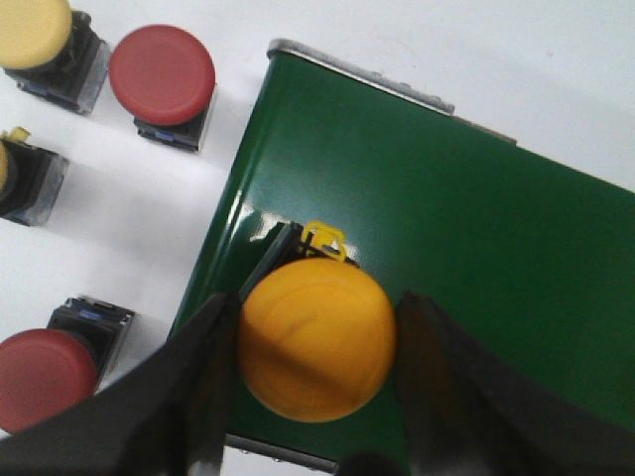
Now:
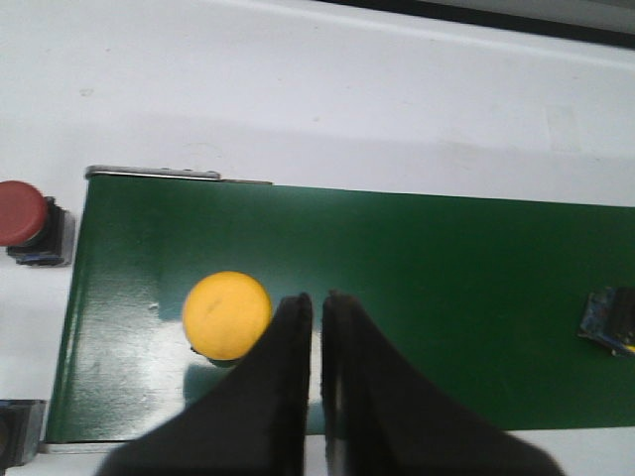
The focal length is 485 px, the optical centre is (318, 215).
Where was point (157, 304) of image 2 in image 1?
hidden
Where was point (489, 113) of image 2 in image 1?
out of view
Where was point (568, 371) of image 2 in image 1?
out of view
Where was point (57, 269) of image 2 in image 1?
[183, 153]
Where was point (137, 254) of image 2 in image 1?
[315, 188]
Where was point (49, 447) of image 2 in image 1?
hidden
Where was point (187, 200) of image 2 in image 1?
[398, 132]
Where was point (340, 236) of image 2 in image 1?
[582, 247]
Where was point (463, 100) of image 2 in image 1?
out of view
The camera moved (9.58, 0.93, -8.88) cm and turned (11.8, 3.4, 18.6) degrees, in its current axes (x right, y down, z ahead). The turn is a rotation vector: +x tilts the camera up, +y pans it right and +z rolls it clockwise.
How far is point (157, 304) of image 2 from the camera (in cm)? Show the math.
In image 1: hidden, so can't triangulate
Depth ≈ 27.8 cm
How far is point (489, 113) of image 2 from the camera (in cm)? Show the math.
In image 1: out of view, so can't triangulate
Depth ≈ 44.2 cm
